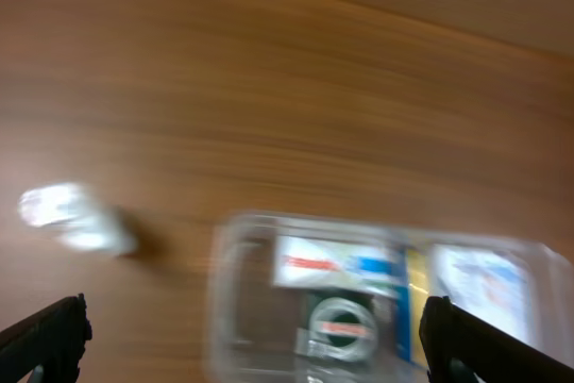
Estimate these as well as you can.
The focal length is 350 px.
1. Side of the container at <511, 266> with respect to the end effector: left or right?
right
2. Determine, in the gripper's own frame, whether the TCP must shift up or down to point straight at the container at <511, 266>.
down
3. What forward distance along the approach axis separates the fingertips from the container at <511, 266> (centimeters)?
approx. 19.2 cm
